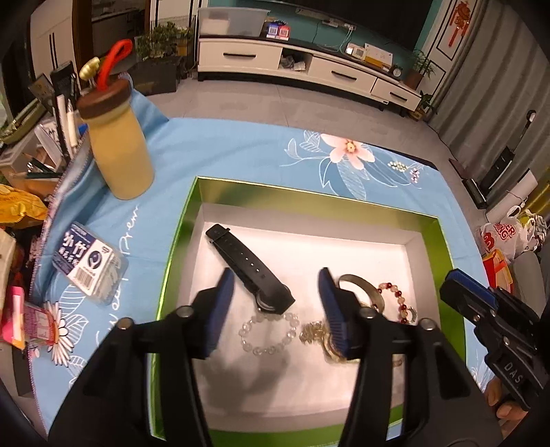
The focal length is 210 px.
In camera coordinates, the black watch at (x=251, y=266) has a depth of 17.9 cm.
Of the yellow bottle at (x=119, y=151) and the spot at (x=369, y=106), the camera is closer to the yellow bottle at (x=119, y=151).
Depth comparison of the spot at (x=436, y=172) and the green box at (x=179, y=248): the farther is the spot at (x=436, y=172).
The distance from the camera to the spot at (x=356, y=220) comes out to 20.9 cm.
